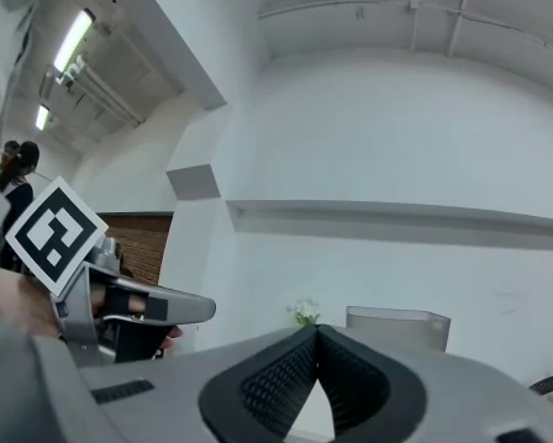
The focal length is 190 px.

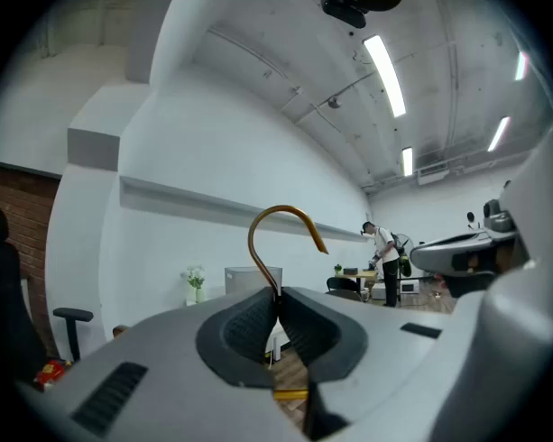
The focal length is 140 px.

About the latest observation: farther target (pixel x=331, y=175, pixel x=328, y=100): pixel x=331, y=175
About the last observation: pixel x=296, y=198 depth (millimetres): 1534
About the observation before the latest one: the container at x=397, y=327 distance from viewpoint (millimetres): 433
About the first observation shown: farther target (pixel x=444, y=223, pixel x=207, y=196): pixel x=207, y=196
